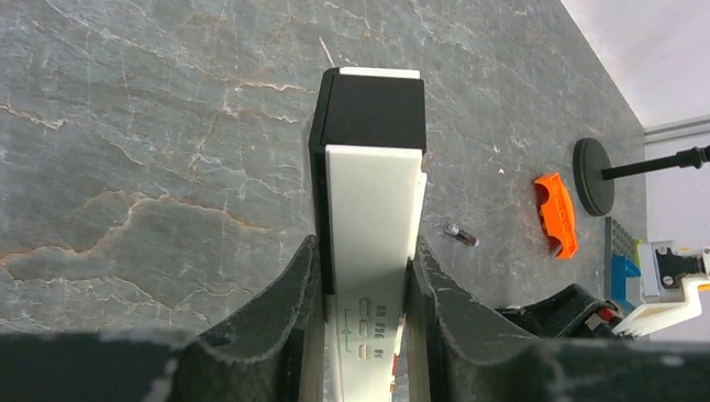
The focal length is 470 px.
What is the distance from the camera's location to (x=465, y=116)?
0.467 m

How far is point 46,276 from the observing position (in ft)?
0.708

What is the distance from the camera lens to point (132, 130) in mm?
248

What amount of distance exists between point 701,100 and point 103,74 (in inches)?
39.36

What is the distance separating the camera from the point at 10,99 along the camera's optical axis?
21.4 centimetres

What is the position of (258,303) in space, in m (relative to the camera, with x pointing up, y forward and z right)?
(-0.020, 0.095, -0.019)

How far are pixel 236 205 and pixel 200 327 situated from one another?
0.232ft

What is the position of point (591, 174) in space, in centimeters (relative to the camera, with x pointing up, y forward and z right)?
(3.8, 64.3, 33.0)

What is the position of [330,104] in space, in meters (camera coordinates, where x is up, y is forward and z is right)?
(0.020, 0.098, -0.005)

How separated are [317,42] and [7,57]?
189mm

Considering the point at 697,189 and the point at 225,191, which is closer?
the point at 225,191

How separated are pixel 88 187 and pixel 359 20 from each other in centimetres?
24.2

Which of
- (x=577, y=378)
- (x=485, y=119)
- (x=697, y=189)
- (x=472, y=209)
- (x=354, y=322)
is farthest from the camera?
(x=697, y=189)

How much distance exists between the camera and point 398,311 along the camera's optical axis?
0.130 m

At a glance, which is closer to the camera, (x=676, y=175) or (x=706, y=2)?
(x=706, y=2)

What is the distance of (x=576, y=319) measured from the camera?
11.15 inches

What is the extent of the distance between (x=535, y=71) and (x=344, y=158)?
1.909 ft

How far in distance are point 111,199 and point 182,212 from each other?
0.036 meters

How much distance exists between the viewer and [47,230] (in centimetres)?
21.8

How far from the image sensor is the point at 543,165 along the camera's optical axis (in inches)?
22.64

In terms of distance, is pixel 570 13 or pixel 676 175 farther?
pixel 676 175

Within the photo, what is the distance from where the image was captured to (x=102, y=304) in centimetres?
22.9

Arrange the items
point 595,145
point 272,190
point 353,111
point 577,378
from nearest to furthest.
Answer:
point 577,378 → point 353,111 → point 272,190 → point 595,145
